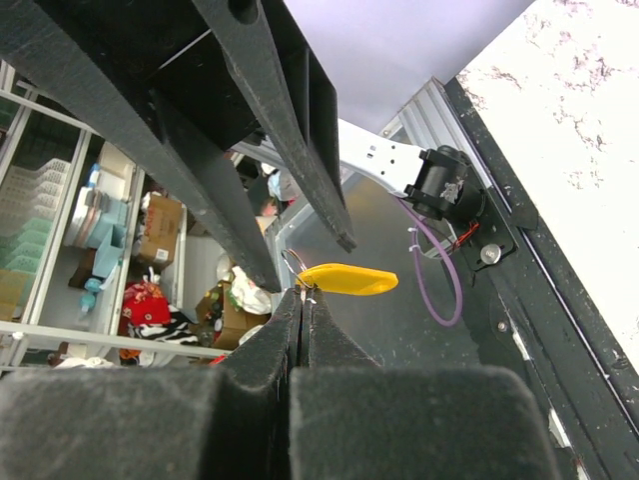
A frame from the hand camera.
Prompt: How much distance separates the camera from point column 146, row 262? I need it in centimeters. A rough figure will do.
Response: roughly 216 centimeters

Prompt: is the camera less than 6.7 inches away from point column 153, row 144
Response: yes

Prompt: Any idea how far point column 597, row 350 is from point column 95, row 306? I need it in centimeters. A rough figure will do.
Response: roughly 229 centimeters

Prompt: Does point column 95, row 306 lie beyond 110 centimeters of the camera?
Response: yes

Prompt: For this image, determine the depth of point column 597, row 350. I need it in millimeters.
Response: roughly 428 millimeters

